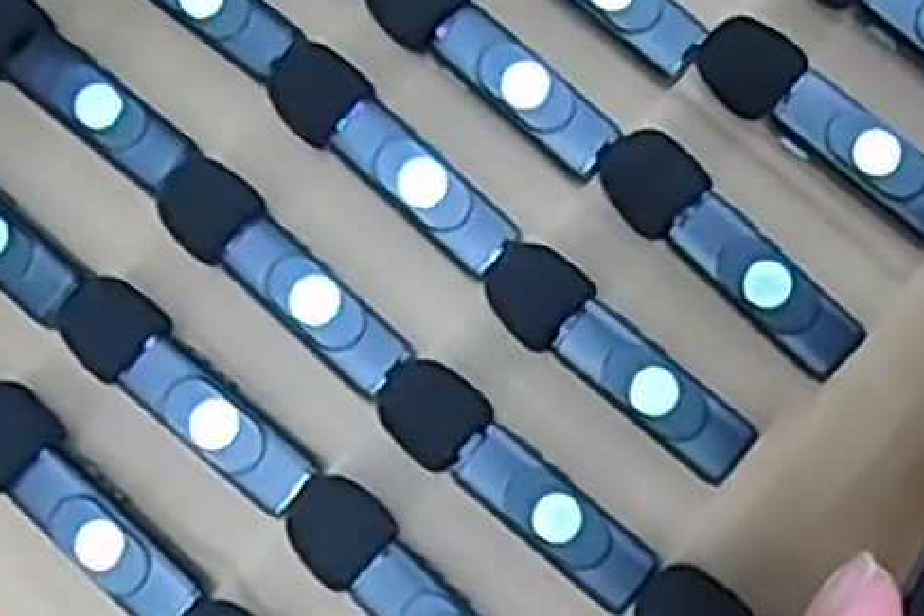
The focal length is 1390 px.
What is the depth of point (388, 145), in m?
0.30
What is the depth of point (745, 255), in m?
0.29
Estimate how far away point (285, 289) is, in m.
0.29
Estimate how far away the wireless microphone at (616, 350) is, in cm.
29.5
